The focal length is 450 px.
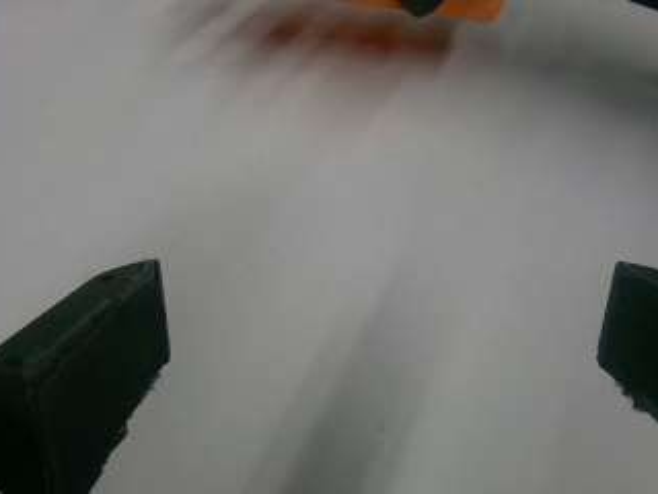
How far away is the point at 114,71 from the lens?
238 mm

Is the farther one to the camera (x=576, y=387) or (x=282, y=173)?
(x=282, y=173)

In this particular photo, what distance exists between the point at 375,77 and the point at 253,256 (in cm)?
13.9

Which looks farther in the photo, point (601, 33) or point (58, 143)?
point (601, 33)

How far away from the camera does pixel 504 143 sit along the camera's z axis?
24.6cm

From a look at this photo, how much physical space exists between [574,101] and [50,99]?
0.973ft

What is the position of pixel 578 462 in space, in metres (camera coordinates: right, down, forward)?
(0.093, 0.080, 0.161)

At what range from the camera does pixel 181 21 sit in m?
0.27

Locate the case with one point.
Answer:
(443, 9)

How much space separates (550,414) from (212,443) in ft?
0.41

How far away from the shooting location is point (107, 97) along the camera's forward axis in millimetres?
228

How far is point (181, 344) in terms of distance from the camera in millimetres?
166

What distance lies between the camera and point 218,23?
27.0 cm

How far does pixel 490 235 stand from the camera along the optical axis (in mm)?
211

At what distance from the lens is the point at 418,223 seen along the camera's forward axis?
0.687ft

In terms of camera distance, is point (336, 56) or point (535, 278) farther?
point (336, 56)

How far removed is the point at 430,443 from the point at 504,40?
268 millimetres

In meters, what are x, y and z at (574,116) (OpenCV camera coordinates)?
(0.150, -0.080, 0.267)
